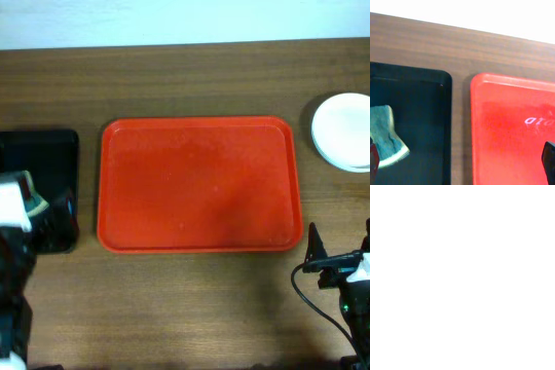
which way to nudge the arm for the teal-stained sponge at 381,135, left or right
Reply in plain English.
Left, that's it.

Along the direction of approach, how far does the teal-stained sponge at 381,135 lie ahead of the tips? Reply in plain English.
The teal-stained sponge at 381,135 is 12.6 centimeters ahead.

